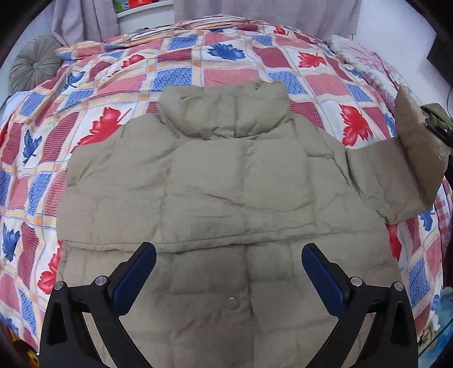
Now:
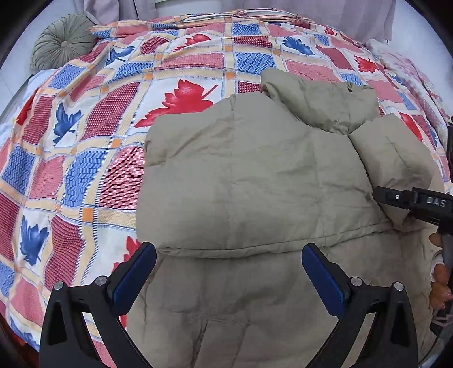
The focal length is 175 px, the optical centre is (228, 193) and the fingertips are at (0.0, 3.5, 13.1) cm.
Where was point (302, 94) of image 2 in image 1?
[179, 109]
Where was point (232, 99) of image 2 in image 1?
[123, 127]
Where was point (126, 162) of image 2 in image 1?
[61, 182]
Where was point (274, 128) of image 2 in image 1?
[143, 148]
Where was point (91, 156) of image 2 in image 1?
[43, 178]
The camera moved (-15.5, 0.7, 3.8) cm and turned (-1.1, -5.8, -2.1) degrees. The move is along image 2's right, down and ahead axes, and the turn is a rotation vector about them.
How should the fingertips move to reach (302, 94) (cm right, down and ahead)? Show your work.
Same point in image 1: (179, 109)
Lens distortion: too large to triangulate
Depth ≈ 21.1 cm
Right of the camera ≈ 10.9 cm
Down from the camera ≈ -14.5 cm
Offset = (right, down, depth) − fingertips = (10.9, -14.5, 21.1) − (0.0, 3.5, 13.1) = (10.9, -18.0, 8.0) cm
Between the fingers? no
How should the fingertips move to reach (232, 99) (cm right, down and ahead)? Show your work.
Same point in image 1: (123, 127)
Lens distortion: too large to triangulate
Depth ≈ 23.0 cm
Right of the camera ≈ 0.7 cm
Down from the camera ≈ -13.7 cm
Offset = (right, down, depth) − fingertips = (0.7, -13.7, 23.0) − (0.0, 3.5, 13.1) = (0.7, -17.2, 9.9) cm
Between the fingers? no
